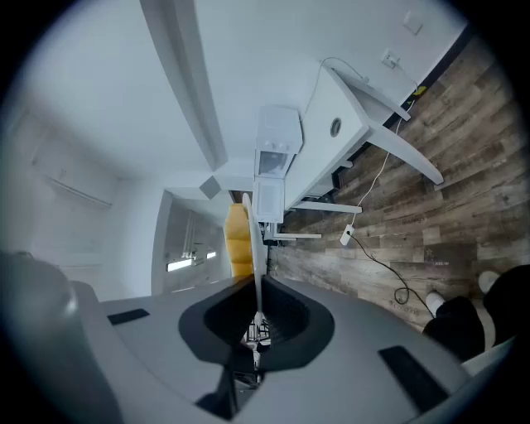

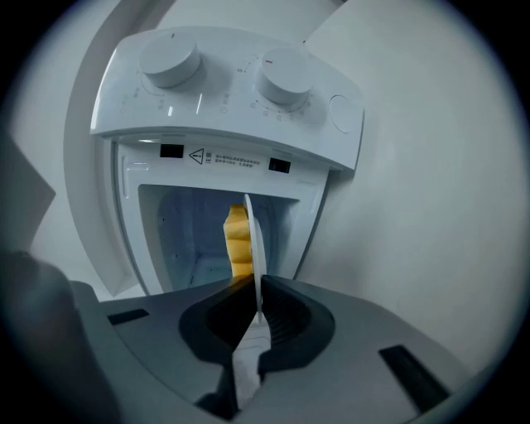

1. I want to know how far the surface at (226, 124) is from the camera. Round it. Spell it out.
seven centimetres
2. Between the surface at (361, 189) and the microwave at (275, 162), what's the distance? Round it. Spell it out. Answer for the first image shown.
eighty-nine centimetres
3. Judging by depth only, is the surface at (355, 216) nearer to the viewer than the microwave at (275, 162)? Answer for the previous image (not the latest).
no
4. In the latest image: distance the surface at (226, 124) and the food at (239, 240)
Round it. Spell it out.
nine centimetres
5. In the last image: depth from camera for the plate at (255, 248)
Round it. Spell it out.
ten centimetres
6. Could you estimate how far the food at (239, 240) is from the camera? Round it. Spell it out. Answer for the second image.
ten centimetres
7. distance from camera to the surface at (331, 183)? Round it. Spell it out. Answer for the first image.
one hundred thirty-seven centimetres
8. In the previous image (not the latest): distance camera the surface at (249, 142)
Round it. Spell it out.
one hundred three centimetres
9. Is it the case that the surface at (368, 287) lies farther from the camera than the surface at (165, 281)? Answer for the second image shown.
no
